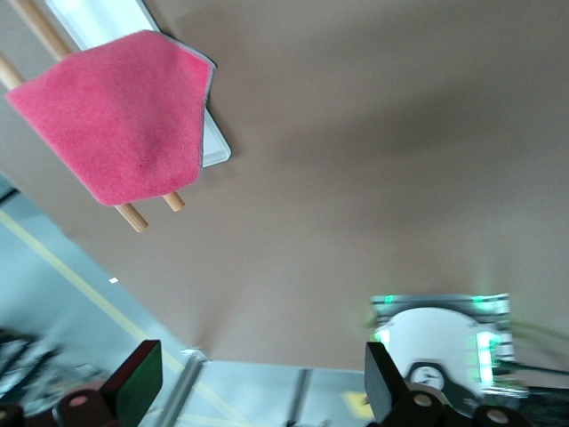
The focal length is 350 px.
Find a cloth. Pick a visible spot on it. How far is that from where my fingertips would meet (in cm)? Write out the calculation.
Where the fingertips would meet: at (265, 347), depth ~ 16.4 cm
Cloth: at (116, 116), depth ~ 32.2 cm
Forward = object depth - fingertip depth = 32.2 - 16.4 = 15.8 cm
Right of the fingertips ~ -15.0 cm
Down from the fingertips ~ -15.7 cm
Total distance = sqrt(forward**2 + right**2 + down**2) = sqrt(15.8**2 + (-15.0)**2 + (-15.7)**2) = 26.9 cm
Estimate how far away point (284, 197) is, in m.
0.472
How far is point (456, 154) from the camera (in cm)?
36.7
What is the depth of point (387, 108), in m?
0.355
